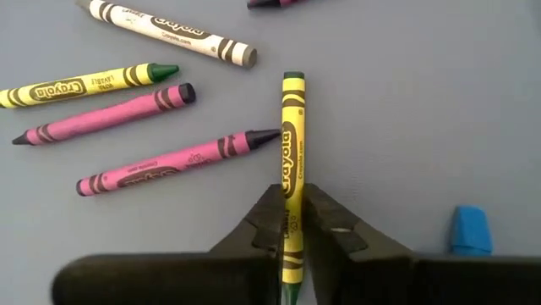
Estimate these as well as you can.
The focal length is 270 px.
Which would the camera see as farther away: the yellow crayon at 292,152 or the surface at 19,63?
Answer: surface at 19,63
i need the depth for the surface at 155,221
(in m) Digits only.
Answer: 0.117
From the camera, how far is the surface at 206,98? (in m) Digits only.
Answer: 0.115
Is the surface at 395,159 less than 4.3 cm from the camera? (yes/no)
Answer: no
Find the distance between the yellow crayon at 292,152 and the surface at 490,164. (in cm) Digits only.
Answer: 6.8
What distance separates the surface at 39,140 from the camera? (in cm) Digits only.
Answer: 12.3
